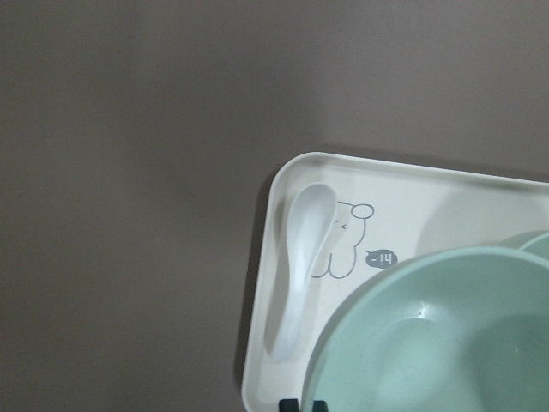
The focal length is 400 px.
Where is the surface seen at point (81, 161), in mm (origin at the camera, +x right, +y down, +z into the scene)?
(-134, -32, 276)

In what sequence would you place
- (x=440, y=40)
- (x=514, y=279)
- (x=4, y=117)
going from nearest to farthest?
(x=514, y=279)
(x=4, y=117)
(x=440, y=40)

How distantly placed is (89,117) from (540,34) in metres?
0.365

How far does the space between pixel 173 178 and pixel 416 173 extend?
0.191 m

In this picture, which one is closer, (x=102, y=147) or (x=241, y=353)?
(x=102, y=147)

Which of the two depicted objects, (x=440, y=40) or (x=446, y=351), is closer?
(x=446, y=351)

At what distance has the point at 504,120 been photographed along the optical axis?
1.106ft

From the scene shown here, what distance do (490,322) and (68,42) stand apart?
0.988ft

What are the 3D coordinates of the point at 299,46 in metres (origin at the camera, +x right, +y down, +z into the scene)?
(0.018, -0.119, 0.295)

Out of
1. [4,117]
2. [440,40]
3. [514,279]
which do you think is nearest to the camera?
[514,279]

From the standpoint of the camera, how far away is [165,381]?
12.21 inches

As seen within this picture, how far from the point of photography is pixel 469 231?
0.344m

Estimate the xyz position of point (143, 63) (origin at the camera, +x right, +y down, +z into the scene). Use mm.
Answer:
(-90, -100, 275)

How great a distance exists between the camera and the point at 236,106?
292 mm

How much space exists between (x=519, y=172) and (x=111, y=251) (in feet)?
1.123

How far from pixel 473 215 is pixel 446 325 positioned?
0.586 feet

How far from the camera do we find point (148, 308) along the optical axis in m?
0.299

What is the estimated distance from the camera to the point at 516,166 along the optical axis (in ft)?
1.134

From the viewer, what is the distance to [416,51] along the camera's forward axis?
0.313 meters

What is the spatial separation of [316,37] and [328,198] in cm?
12.0

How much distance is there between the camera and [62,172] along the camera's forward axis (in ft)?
0.901

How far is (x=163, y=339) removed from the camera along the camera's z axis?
1.001ft

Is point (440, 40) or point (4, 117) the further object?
point (440, 40)
